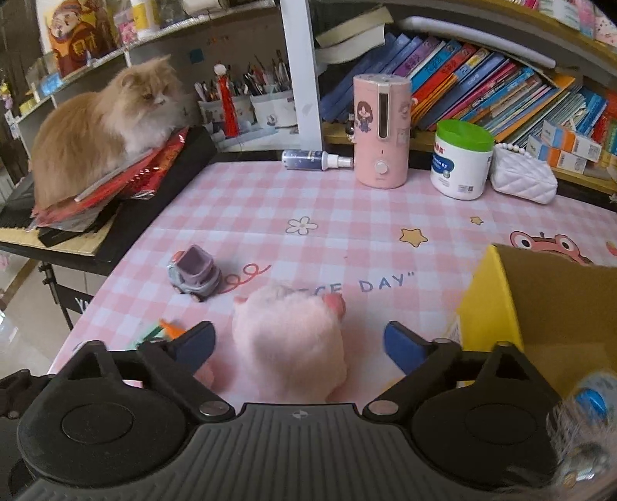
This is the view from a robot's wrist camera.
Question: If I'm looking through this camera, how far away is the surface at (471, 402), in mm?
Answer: I'd say 52 mm.

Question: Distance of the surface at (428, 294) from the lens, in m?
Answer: About 0.269 m.

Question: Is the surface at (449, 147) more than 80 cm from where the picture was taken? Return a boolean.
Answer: False

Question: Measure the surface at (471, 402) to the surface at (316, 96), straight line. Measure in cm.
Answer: Estimated: 46.2 cm.

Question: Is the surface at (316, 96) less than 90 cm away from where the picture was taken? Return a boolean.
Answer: True

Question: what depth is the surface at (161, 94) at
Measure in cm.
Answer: Around 43.3 cm.

